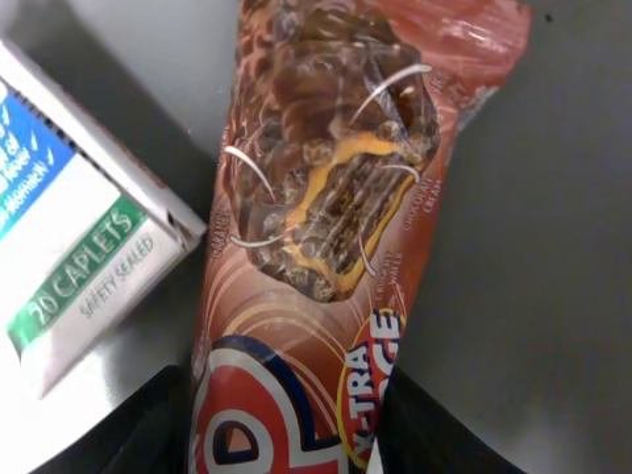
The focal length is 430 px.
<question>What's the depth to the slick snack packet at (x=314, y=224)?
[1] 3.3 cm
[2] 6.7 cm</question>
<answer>[2]</answer>
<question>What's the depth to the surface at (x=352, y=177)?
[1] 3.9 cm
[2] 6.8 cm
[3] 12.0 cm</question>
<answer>[2]</answer>
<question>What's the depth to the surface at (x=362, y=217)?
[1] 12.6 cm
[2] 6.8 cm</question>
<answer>[2]</answer>
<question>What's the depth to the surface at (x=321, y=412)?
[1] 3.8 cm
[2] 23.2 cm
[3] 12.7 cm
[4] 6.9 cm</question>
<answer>[4]</answer>
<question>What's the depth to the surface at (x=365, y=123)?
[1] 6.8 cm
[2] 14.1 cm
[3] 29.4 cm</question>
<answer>[1]</answer>
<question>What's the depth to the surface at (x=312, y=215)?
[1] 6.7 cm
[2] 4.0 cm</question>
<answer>[1]</answer>
